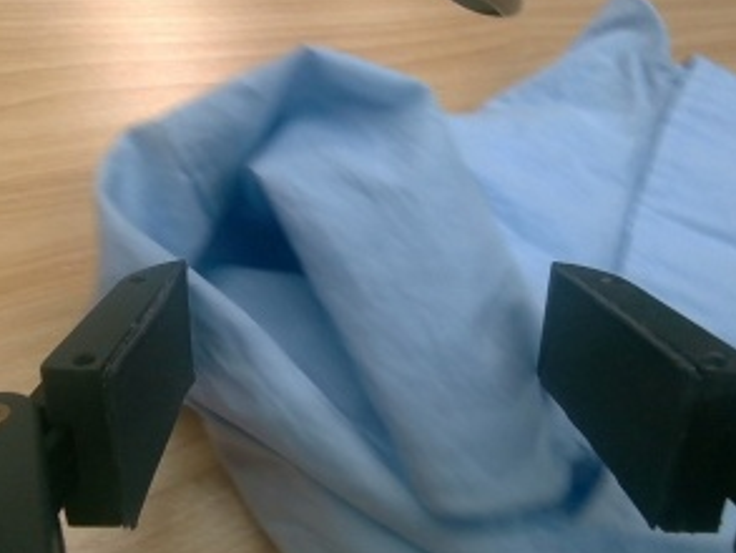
In this image, the depth of the blue shirt near (390, 292) is roughly 0.10 m.
From the lens, pixel (280, 101) is about 0.11 m away.
Of pixel (6, 328) and pixel (199, 350), the one in front from the camera's view is pixel (199, 350).
Taking pixel (106, 317) as the reference, pixel (229, 154) is farther away by 0.04 m.
